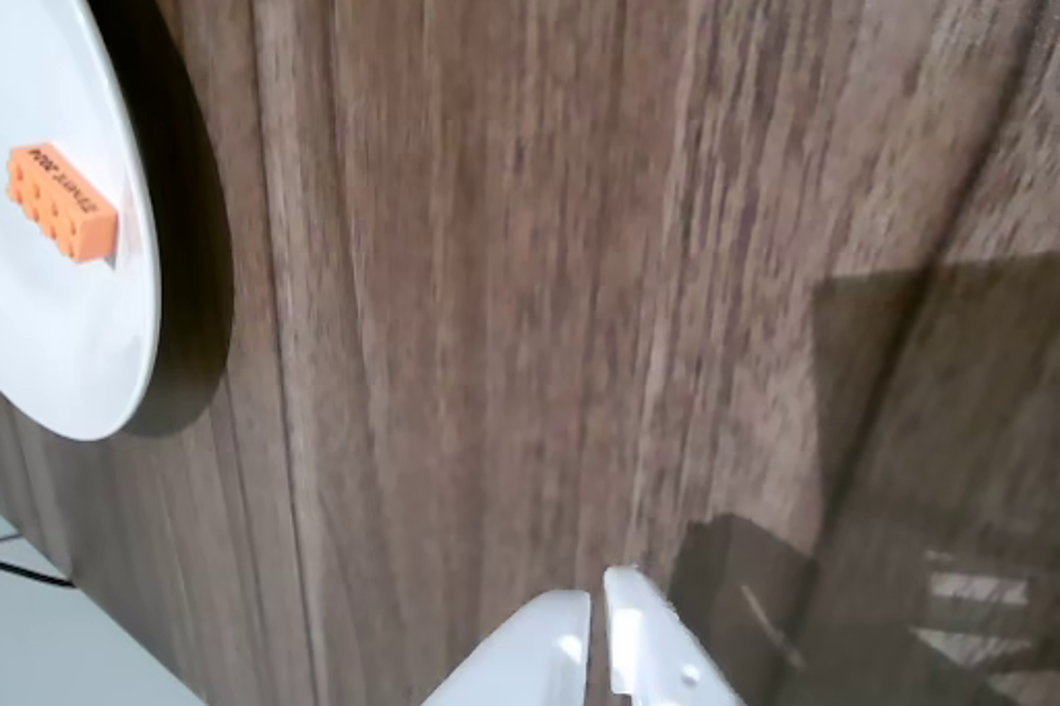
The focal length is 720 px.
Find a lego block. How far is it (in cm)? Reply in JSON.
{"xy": [63, 199], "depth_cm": 20.9}
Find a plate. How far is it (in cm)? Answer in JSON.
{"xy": [27, 350], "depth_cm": 27.3}
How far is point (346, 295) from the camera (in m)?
0.18
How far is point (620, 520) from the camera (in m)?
0.15
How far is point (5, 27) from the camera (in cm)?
22.2
